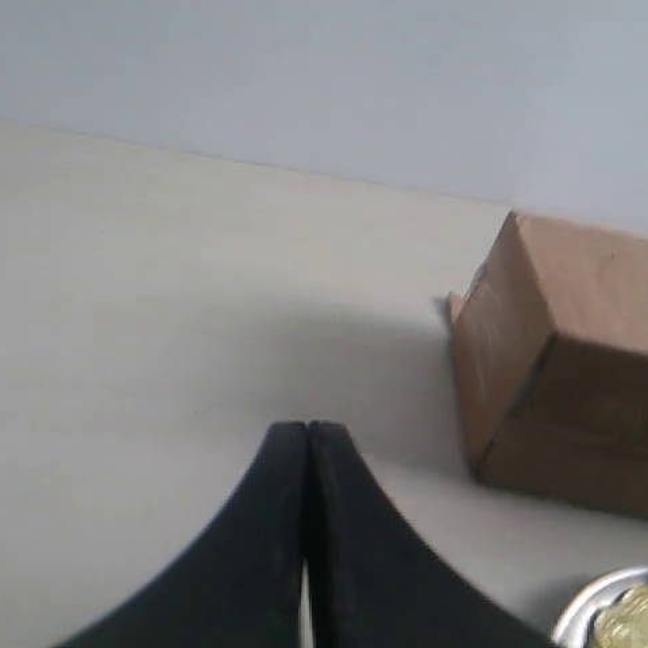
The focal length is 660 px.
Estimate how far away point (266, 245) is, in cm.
54.6
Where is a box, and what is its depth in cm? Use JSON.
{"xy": [593, 366], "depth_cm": 32.3}
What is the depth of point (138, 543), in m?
0.304
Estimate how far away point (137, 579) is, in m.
0.290
